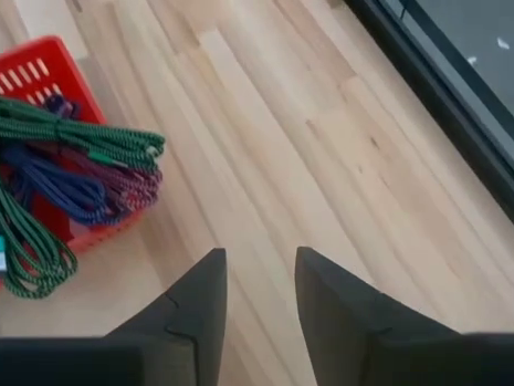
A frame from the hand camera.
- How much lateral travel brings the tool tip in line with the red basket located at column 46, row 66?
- Roughly 149mm to the left for the red basket located at column 46, row 66.
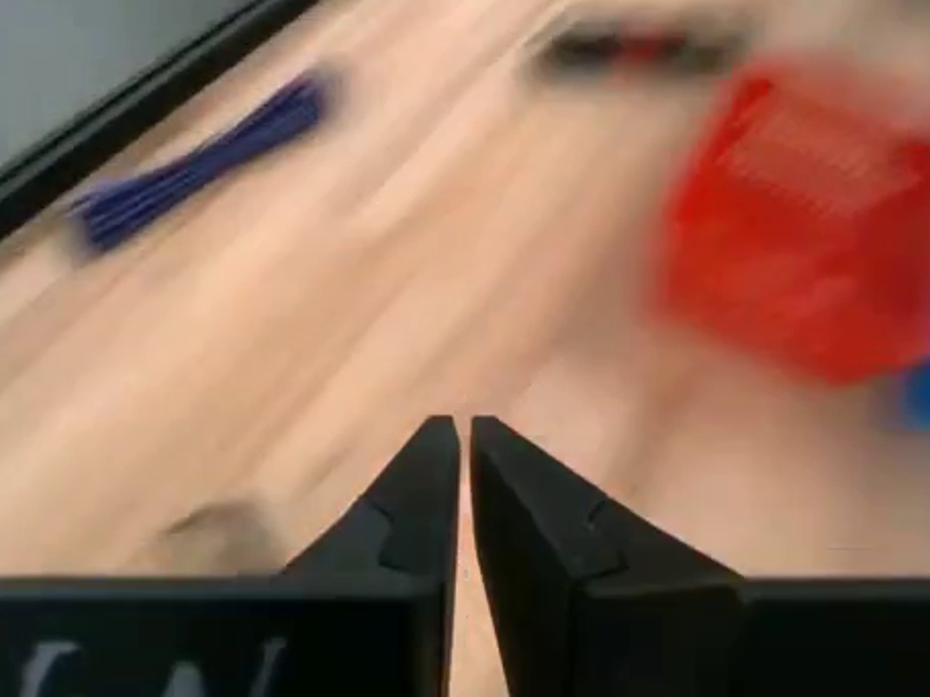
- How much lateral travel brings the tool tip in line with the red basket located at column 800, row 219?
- Roughly 186mm to the right for the red basket located at column 800, row 219.
